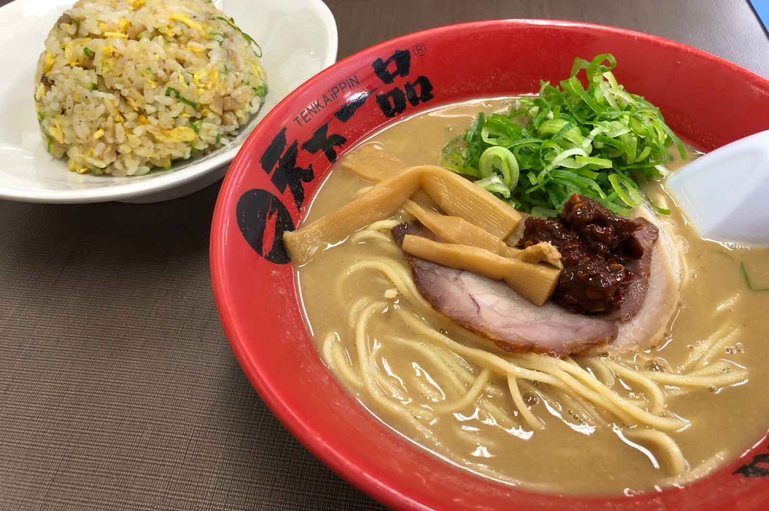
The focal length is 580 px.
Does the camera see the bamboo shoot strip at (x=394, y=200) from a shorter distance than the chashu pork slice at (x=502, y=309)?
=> No.
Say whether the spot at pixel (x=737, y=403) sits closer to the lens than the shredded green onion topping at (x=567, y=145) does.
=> Yes.
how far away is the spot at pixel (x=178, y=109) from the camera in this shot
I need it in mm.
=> Roughly 204 mm.
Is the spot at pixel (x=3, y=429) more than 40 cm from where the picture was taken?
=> No.
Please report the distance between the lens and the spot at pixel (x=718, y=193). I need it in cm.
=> Roughly 18.5 cm.
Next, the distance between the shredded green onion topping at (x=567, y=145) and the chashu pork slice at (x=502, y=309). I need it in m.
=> Roughly 0.062 m.
